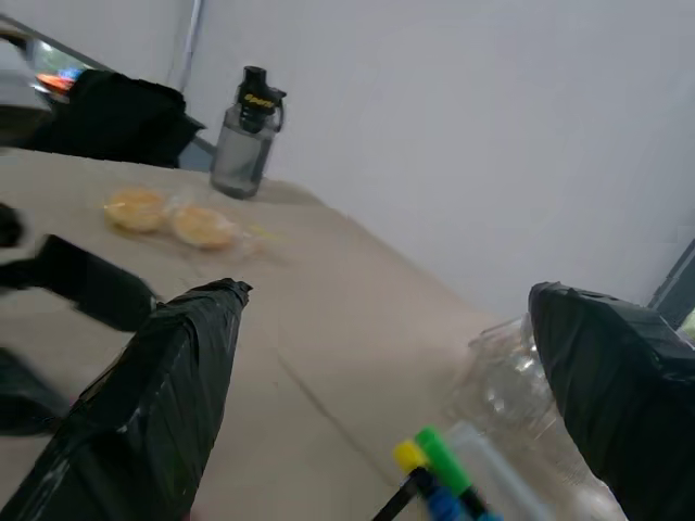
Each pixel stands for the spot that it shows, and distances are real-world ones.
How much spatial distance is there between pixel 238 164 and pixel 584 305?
660mm

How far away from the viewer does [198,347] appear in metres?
0.071

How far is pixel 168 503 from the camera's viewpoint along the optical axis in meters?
0.063

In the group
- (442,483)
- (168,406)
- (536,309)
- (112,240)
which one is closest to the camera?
(168,406)

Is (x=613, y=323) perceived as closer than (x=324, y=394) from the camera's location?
Yes

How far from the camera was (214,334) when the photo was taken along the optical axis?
78 millimetres

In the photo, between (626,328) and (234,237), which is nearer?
(626,328)

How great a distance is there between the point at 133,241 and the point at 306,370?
238 mm

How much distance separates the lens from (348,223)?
79.2 cm

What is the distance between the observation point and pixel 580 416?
77 mm

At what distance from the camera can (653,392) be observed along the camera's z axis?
0.061m

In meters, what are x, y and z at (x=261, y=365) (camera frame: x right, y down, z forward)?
(-0.065, 0.083, 0.343)

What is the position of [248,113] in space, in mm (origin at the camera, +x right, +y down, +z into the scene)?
(-140, -219, 637)

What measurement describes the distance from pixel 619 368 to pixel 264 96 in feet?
2.106

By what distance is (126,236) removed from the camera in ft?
1.486

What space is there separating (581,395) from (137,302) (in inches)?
7.14

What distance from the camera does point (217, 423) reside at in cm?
8.0
